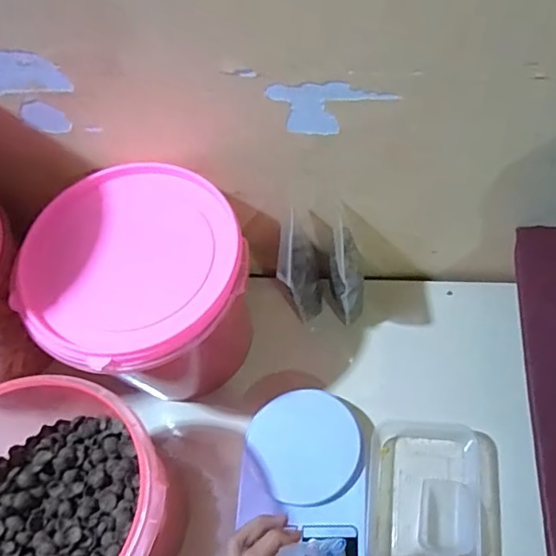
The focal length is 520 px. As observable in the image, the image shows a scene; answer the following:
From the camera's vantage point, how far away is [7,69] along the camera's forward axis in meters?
0.514

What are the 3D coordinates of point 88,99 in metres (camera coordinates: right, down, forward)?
(-0.166, -0.159, 0.528)

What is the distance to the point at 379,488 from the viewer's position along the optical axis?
564 mm

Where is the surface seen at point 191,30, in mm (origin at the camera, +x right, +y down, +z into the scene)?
(-64, -194, 454)

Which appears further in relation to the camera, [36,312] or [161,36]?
[36,312]

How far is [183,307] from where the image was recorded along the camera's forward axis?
19.62 inches

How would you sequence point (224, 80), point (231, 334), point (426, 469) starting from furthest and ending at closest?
point (231, 334) > point (426, 469) > point (224, 80)

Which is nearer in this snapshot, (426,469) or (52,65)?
(52,65)

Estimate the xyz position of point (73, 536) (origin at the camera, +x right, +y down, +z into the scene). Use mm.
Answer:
(-183, 239, 493)

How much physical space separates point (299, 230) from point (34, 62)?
28.7cm

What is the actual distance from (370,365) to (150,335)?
280mm

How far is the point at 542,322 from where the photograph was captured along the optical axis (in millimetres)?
522

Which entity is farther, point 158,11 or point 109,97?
point 109,97

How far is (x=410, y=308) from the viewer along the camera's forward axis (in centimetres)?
68.2

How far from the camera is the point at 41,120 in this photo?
21.88 inches

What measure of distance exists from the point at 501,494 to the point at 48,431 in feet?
1.597

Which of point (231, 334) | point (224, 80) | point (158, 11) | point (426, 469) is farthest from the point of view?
point (231, 334)

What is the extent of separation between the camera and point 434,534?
20.74 inches

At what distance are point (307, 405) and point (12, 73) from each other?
418 mm

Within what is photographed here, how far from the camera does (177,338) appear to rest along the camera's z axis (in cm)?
49.3

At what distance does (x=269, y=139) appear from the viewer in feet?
1.784

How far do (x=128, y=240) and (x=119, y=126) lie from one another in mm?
110

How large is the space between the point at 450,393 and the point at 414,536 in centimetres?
17.4
